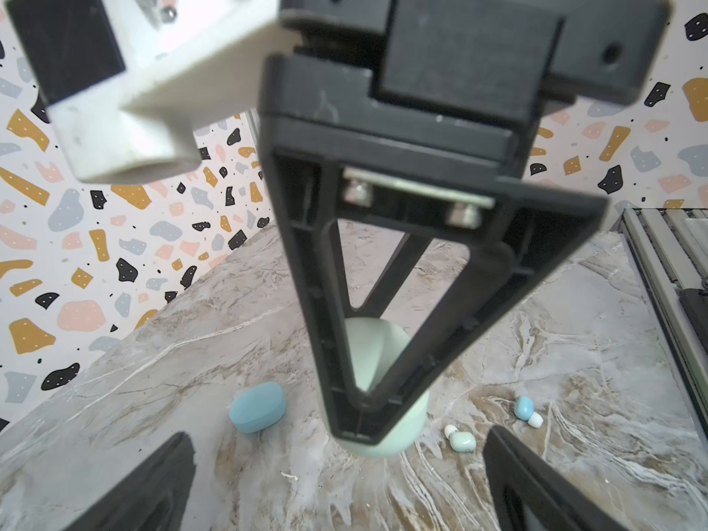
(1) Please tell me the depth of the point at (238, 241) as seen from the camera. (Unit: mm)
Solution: Around 715 mm.
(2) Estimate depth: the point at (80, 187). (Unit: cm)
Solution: The depth is 43.3 cm.
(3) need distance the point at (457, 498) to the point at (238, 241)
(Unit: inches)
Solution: About 25.4 in, straight-line.
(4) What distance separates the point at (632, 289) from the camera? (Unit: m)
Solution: Roughly 0.392 m.
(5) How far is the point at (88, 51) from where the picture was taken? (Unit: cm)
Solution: Around 7.6 cm.
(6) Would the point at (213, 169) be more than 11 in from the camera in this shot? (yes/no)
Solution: yes
